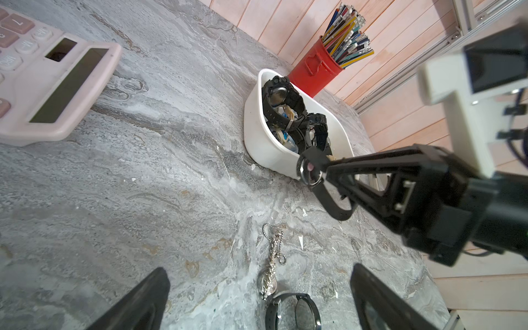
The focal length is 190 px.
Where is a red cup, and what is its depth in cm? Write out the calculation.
Position in the image: (316, 69)
Endpoints: (303, 57), (327, 83)
Size in pixels = sqrt((327 - 303)^2 + (83 - 57)^2) = 35 px
Real size ≈ 8.3 cm
Distance = focal length * real size / size in pixels = 190 * 8.3 / 35 = 45.1 cm
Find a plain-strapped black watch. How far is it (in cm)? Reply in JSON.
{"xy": [307, 312], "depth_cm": 21.4}
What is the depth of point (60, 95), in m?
0.149
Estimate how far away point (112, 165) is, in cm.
17.9
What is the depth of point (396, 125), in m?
0.718
